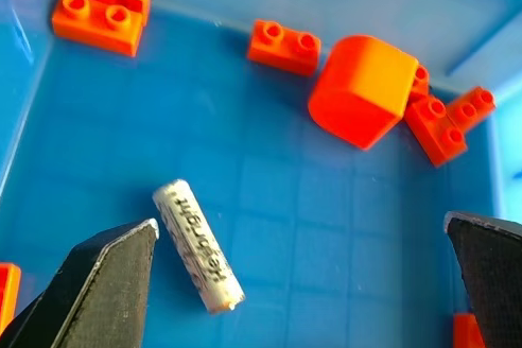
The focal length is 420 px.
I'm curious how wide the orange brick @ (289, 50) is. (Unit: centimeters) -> around 1.7 centimeters
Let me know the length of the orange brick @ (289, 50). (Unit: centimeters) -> around 3.1 centimeters
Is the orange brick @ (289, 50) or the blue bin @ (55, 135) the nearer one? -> the blue bin
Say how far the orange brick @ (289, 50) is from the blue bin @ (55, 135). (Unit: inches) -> around 4.0 inches
